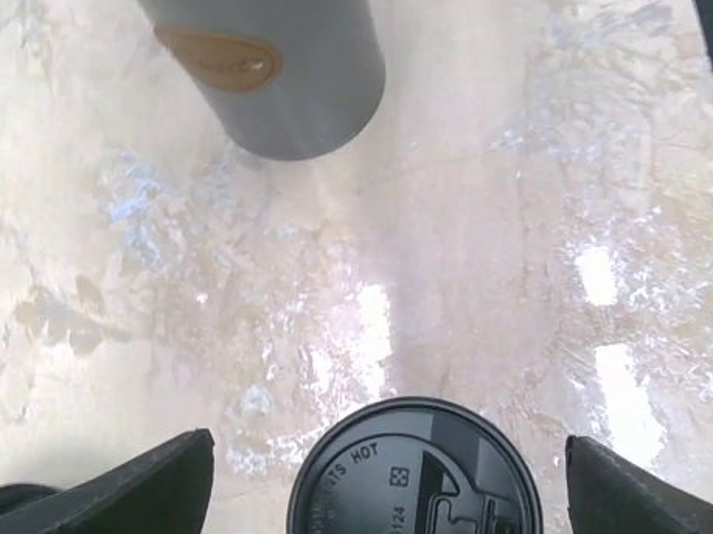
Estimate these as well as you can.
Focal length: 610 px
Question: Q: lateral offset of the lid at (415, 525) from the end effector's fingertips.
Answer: 7 millimeters to the right.

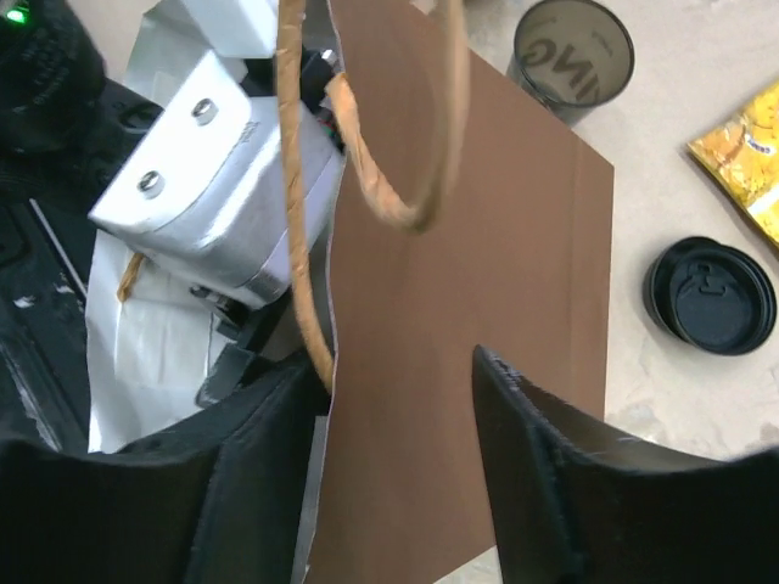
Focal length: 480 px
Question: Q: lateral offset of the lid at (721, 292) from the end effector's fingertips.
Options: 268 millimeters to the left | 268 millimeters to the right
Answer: 268 millimeters to the right

